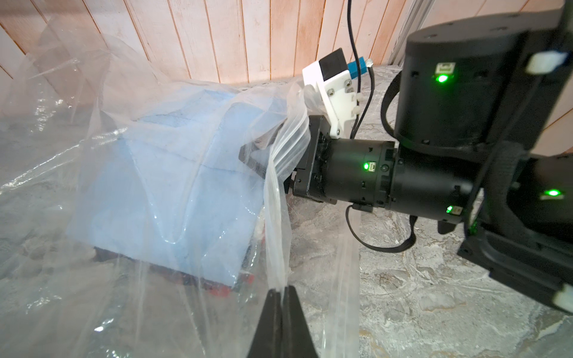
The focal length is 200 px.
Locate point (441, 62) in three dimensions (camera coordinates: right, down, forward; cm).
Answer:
(7.4, -5.2, 9.4)

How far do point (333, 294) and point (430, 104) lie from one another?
9.60 inches

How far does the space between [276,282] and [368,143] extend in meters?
0.13

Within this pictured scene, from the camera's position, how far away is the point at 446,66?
93mm

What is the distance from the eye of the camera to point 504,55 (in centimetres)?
8.4

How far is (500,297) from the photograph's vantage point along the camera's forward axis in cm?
27.7

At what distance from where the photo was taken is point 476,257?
12.0cm

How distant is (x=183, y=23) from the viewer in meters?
0.41

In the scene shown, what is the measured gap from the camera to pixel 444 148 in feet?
0.36

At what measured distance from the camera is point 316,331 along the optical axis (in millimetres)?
247

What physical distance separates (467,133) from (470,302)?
0.29 metres

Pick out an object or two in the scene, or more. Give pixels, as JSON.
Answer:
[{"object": "folded blue shirt", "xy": [161, 192]}, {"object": "vacuum bag", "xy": [78, 102]}]

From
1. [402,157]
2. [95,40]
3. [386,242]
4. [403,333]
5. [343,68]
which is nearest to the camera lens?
[402,157]

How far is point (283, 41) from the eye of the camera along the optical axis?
498mm

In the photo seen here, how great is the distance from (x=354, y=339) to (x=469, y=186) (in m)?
0.22

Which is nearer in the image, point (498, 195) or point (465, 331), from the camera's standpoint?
point (498, 195)

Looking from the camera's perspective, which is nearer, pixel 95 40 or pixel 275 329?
pixel 275 329

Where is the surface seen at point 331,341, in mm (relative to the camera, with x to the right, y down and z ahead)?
(60, 181, 242)
